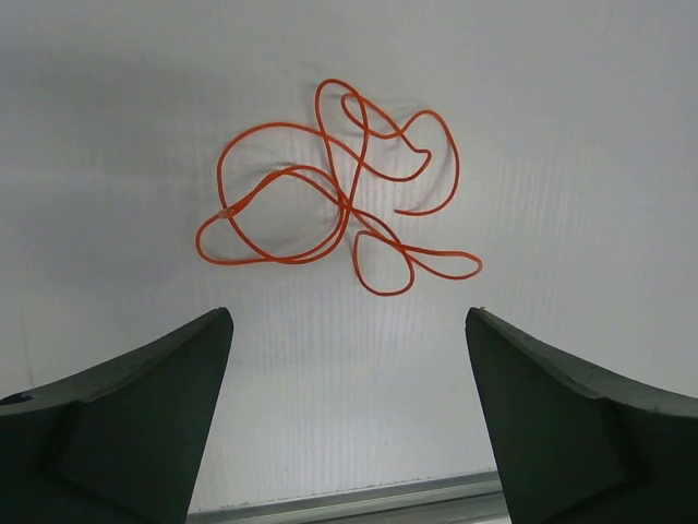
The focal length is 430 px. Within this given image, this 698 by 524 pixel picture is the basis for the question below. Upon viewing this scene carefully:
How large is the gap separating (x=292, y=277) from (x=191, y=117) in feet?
0.284

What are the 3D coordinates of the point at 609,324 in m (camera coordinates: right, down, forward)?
(0.166, 0.036, 0.273)

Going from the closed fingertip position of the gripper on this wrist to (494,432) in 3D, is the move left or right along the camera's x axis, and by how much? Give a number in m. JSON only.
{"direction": "right", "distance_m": 0.042}

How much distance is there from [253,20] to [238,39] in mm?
11

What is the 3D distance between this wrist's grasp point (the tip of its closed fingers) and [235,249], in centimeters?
8.2

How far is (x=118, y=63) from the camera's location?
0.176 m

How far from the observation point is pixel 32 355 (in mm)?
194

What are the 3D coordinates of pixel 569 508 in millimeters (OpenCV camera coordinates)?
(41, 45, 79)

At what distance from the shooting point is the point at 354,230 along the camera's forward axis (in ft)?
0.712

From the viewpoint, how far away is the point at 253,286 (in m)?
0.211

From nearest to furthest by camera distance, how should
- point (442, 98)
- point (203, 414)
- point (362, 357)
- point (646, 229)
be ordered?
point (203, 414), point (442, 98), point (362, 357), point (646, 229)

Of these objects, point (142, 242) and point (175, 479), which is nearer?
point (175, 479)

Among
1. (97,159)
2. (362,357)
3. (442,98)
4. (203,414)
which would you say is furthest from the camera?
(362,357)

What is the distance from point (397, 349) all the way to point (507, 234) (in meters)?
0.089

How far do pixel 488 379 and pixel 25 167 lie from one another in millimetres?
198

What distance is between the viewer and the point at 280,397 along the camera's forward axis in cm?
22.9

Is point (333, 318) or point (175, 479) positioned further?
point (333, 318)

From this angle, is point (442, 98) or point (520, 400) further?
point (442, 98)

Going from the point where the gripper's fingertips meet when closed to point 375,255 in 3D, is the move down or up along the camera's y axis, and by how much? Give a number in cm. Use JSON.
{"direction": "up", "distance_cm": 2.4}

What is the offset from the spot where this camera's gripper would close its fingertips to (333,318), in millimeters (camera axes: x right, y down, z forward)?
(-8, 9, 76)

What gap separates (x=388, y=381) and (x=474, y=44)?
18.2cm

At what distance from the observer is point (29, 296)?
0.617ft

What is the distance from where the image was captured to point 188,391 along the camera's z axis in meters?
0.110

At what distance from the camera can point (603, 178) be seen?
0.806 feet

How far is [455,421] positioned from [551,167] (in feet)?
0.522

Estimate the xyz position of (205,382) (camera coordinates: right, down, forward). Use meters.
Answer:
(-0.042, 0.033, 0.123)

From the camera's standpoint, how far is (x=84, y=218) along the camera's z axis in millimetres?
186
